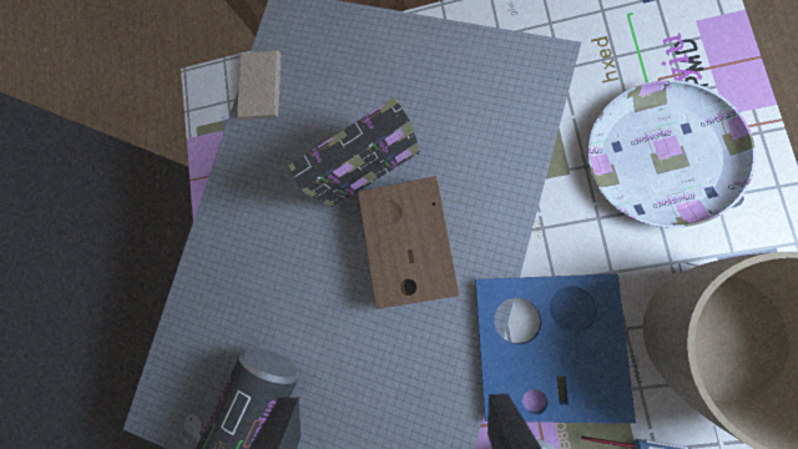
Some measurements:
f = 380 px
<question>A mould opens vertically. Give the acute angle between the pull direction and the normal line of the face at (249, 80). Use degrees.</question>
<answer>0</answer>
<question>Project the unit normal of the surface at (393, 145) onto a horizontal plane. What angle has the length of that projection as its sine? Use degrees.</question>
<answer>90</answer>
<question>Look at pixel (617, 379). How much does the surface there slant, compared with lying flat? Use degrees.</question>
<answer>0</answer>
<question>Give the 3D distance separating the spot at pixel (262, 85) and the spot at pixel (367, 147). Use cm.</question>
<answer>21.0</answer>
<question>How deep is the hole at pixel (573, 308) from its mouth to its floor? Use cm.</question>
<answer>0.6</answer>
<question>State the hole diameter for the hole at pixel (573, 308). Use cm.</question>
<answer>4.6</answer>
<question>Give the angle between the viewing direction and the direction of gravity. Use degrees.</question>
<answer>11</answer>
